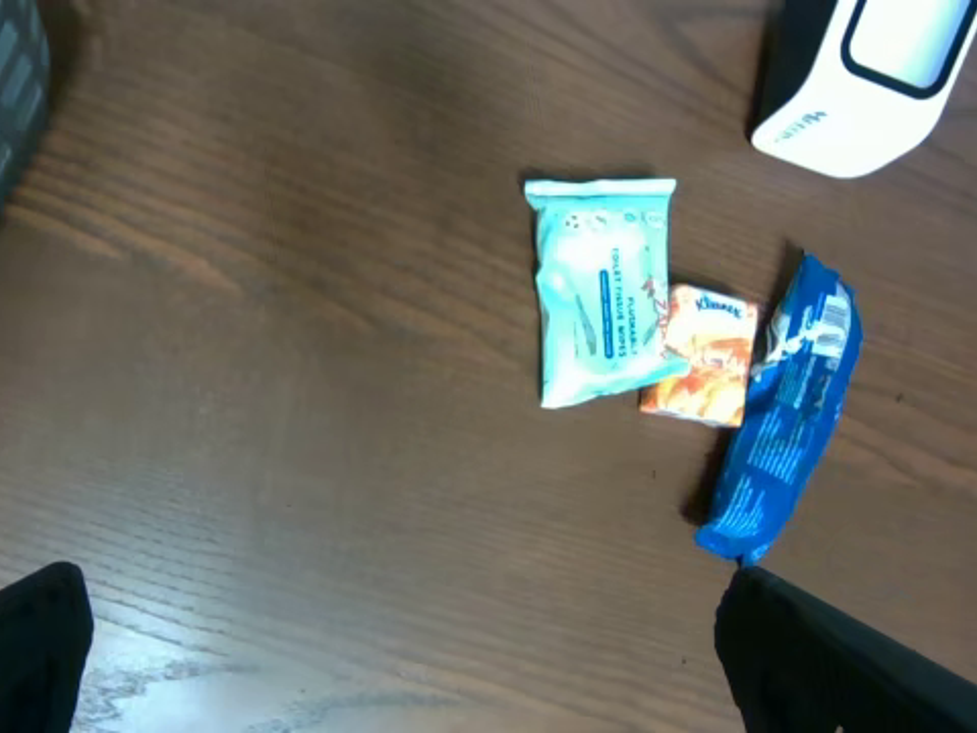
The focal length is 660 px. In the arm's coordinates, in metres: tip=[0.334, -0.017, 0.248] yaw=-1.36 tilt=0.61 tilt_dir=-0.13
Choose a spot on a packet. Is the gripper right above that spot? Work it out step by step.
Packet: pixel (601, 227)
Spot straight below the gripper: (284, 487)
Error right in the image: about 0.169 m
Error up in the image: about 0.144 m
Image right, in the arm's axes = (cos(yaw), sin(yaw)) = (cos(-1.36), sin(-1.36)) = (0.209, -0.978)
Image up, in the arm's axes = (-sin(yaw), cos(yaw)) = (0.978, 0.209)
Move = error right * image right + error up * image up = 0.169 * (0.209, -0.978) + 0.144 * (0.978, 0.209) = (0.176, -0.135) m
New position = tip + move = (0.334, -0.017) + (0.176, -0.135) = (0.510, -0.152) m
Distance to move = sqrt(0.176^2 + (-0.135)^2) = 0.222 m
Lined up (within 0.02 m)? 0.222 >= 0.02, so no
